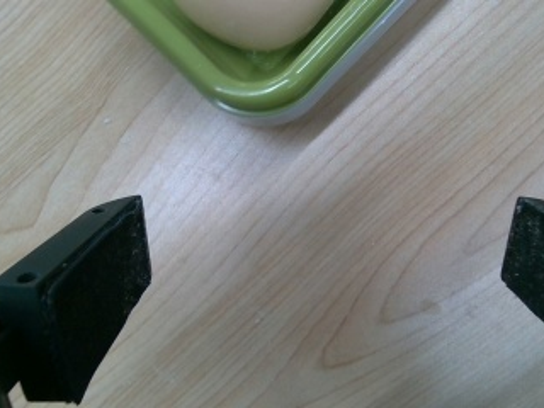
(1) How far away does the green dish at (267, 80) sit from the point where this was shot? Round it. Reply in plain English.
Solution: The depth of the green dish at (267, 80) is 10 centimeters.
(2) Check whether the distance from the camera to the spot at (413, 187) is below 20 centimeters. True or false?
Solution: True.
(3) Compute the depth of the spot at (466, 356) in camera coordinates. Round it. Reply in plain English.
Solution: The camera is separated from the spot at (466, 356) by 13 centimeters.
